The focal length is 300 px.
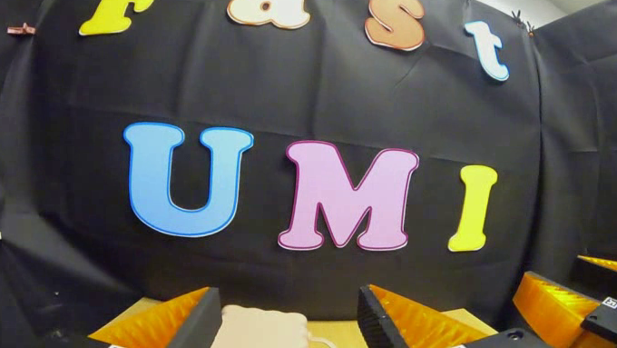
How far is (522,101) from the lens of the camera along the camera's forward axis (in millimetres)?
806

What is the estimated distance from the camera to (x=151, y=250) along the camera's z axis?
0.707m

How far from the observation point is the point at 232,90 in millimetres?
710

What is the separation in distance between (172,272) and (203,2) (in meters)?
0.915

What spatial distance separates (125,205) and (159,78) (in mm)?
413

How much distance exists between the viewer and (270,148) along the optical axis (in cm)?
72.5

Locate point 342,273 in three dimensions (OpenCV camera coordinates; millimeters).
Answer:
(98, 315, 768)

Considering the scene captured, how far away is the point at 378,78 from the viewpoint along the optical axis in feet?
2.516

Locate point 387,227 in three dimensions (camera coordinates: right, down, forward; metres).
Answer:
(0.215, 0.165, 0.753)

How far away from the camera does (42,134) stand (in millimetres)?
663

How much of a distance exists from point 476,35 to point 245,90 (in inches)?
32.87

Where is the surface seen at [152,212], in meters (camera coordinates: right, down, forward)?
(-0.408, 0.119, 0.682)

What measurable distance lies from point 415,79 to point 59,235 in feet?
4.141

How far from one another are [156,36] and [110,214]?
0.607m

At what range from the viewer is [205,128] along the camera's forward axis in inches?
27.72

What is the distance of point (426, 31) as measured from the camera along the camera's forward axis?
79.2 centimetres

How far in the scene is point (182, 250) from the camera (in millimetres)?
718

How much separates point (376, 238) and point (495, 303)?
2.023 feet
